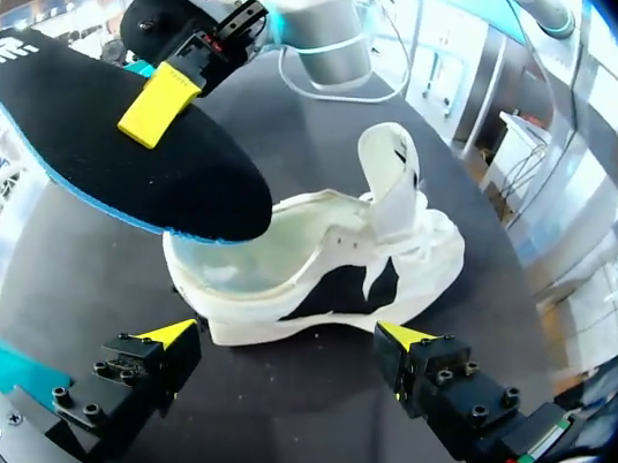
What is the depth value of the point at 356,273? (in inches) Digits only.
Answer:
6.6
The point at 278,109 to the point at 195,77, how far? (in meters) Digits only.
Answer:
0.418
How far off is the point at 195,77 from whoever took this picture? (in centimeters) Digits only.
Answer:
9.8
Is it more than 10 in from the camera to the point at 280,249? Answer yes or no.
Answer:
No.
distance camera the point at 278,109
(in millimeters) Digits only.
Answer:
475
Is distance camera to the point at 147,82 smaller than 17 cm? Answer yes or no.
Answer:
Yes.
